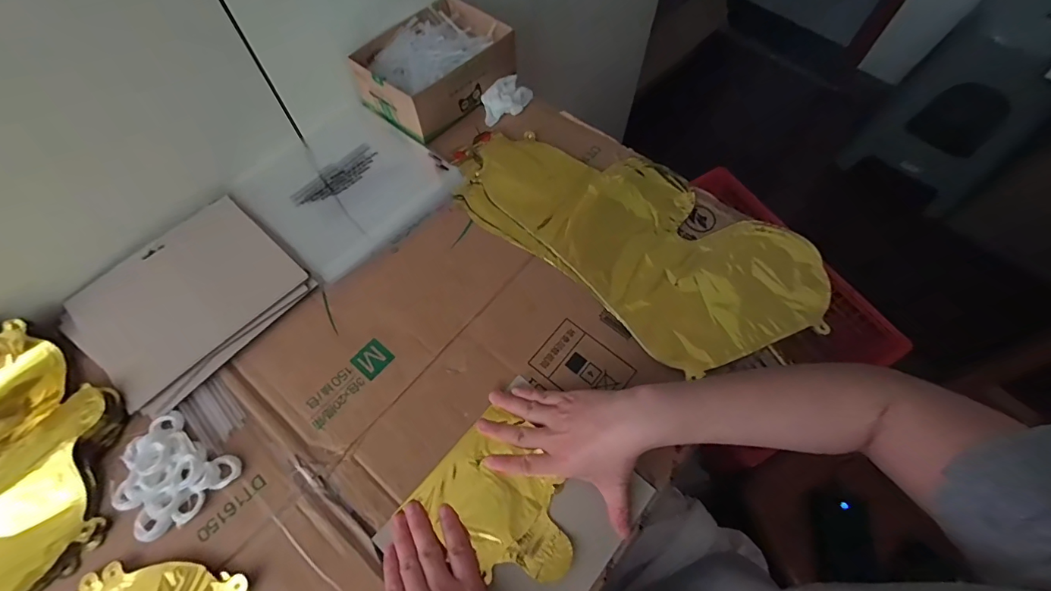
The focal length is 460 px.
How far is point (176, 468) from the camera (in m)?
0.39
